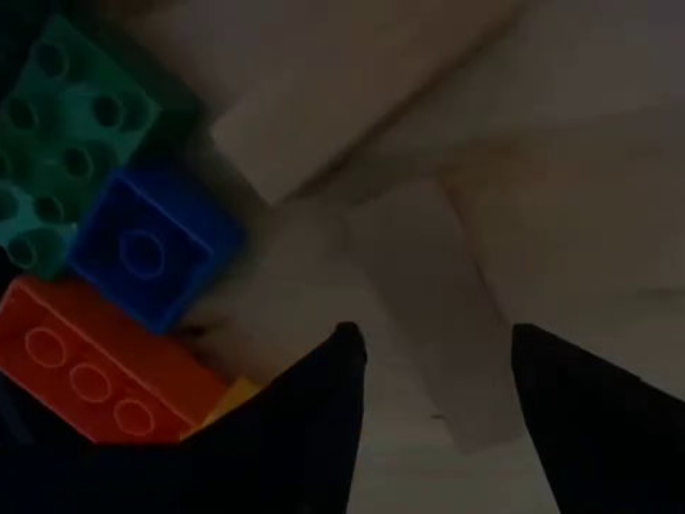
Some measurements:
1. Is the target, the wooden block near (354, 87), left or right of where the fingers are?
Left
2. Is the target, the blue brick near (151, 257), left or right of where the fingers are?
Left
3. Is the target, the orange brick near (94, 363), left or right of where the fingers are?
Left
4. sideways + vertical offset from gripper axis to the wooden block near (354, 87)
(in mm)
21 mm left, 56 mm up
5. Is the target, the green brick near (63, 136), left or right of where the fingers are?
Left
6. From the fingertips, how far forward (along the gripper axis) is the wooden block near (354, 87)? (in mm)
Roughly 19 mm
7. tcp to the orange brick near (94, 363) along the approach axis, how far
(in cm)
Roughly 1.6 cm
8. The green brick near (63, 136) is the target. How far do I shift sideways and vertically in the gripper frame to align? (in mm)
92 mm left, 46 mm up
